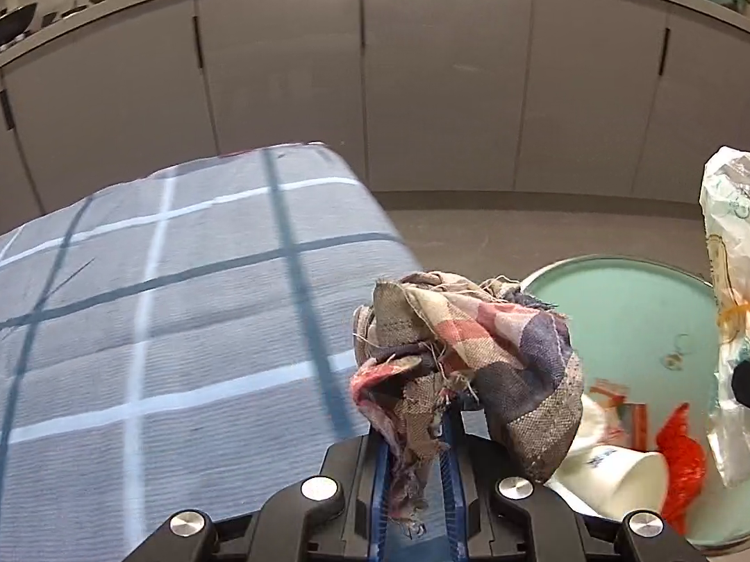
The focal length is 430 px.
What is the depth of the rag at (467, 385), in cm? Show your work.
Real size ~ 5.0 cm
Edges: (366, 418), (574, 351)
Size in pixels = sqrt((574 - 366)**2 + (418 - 351)**2) = 219 px
Distance = focal length * real size / size in pixels = 430 * 5.0 / 219 = 9.8 cm
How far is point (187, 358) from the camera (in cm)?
21.2
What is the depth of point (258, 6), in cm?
82.5
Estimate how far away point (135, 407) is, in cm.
18.4
